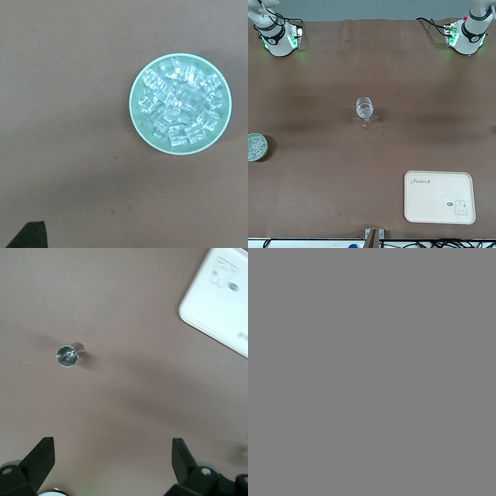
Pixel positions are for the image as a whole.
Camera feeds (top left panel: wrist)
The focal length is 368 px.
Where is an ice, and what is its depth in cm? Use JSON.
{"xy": [181, 102], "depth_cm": 49.7}
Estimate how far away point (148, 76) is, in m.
0.492
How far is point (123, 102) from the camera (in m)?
0.538
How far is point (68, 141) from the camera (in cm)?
54.7
